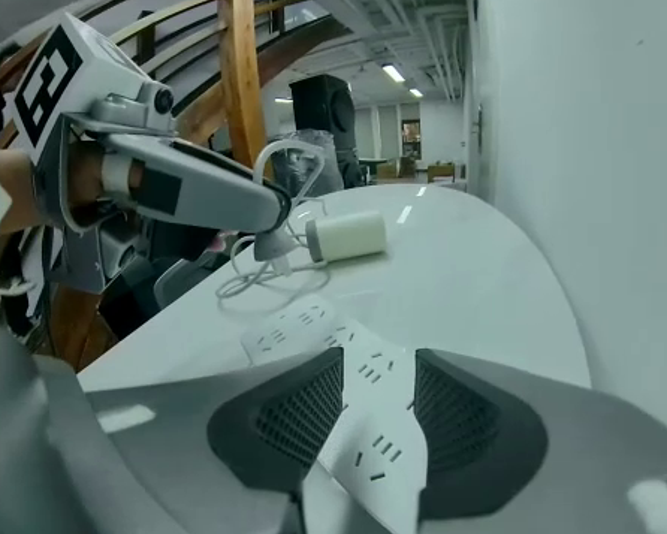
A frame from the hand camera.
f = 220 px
Q: What's the depth of the surface at (395, 71) in this frame?
A: 9.0 feet
Q: How long would a straight line from the surface at (495, 60) to the strip at (362, 434) be?
A: 3.2 feet
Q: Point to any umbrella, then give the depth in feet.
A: not found
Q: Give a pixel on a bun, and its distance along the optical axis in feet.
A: can't see any bun
Q: How far into the scene is the surface at (431, 174), counting from the camera?
A: 12.6 feet
